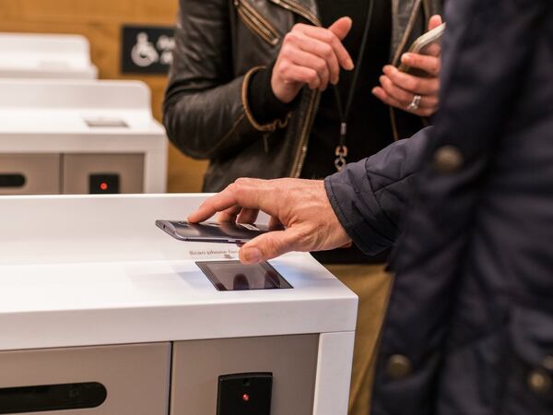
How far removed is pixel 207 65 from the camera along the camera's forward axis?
47.3 inches

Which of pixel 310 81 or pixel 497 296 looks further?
pixel 310 81

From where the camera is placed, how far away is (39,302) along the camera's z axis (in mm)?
764

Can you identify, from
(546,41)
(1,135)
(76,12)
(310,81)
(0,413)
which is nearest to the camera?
(546,41)

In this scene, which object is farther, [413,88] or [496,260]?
[413,88]

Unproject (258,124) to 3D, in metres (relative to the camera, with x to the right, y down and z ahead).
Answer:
(-0.02, -0.10, 1.12)

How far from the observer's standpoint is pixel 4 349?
29.1 inches

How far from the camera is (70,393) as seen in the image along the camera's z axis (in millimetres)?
784

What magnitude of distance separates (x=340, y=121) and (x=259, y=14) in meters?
0.16

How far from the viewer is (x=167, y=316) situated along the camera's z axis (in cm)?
77

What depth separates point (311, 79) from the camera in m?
1.03

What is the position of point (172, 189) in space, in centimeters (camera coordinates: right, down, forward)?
(-27, -5, 235)

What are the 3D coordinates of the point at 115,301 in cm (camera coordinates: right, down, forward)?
(-14, 8, 78)

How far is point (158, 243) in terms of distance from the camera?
3.08ft

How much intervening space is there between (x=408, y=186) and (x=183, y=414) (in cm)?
29

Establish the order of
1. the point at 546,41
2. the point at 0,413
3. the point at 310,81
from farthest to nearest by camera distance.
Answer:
the point at 310,81
the point at 0,413
the point at 546,41

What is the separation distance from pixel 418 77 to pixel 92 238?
430 mm

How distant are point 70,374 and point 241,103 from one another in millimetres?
461

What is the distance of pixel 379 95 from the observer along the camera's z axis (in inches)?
42.4

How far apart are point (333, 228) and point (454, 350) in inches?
11.3

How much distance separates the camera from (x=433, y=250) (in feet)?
1.86

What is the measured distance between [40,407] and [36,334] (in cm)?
8
